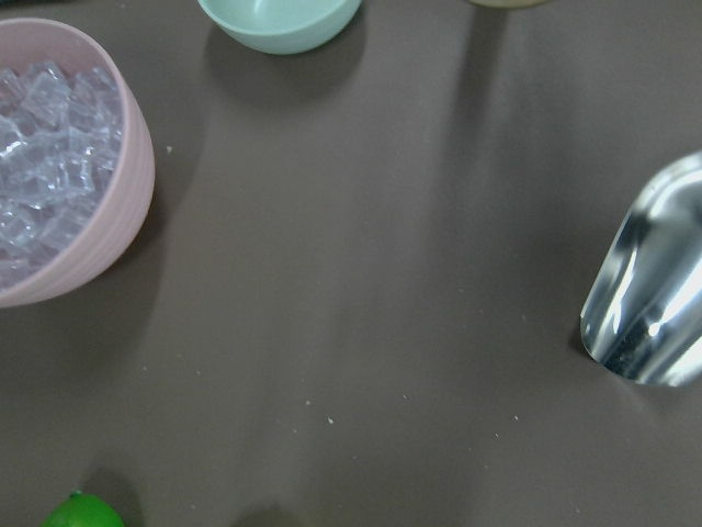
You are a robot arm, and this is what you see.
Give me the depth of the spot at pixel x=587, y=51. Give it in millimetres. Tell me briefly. The spot at pixel x=587, y=51 sits 367 millimetres from the camera.
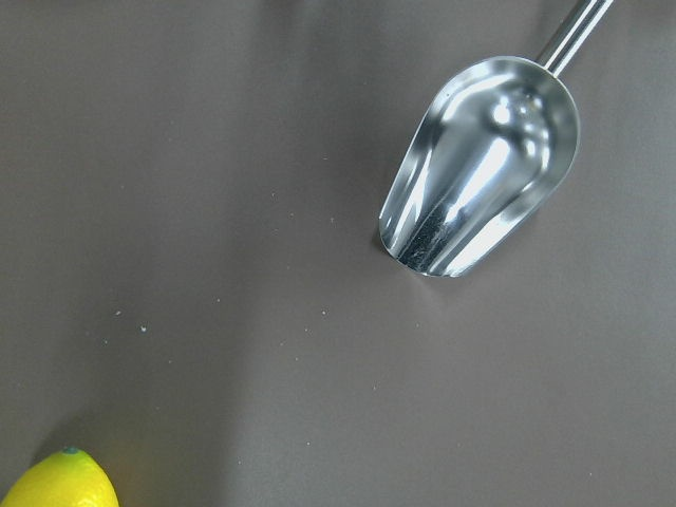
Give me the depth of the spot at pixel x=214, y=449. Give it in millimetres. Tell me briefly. The spot at pixel x=214, y=449 sits 317 millimetres from the camera.
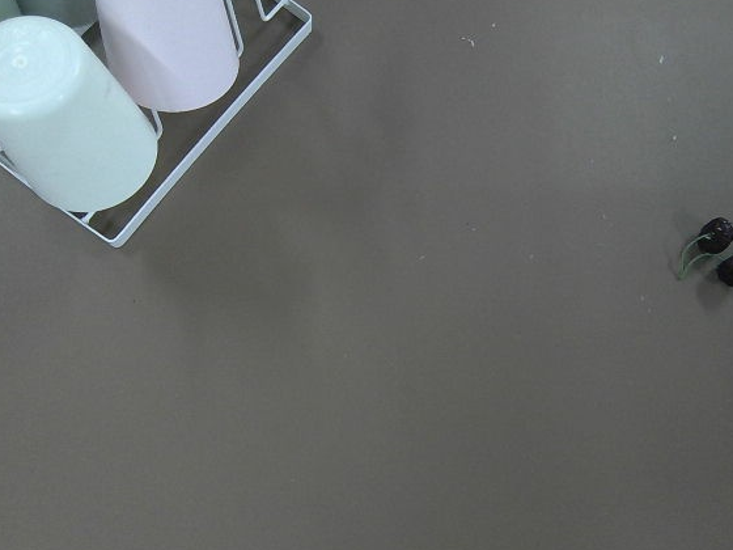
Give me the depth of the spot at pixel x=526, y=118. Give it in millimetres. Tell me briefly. The spot at pixel x=526, y=118 sits 480 millimetres from the camera.
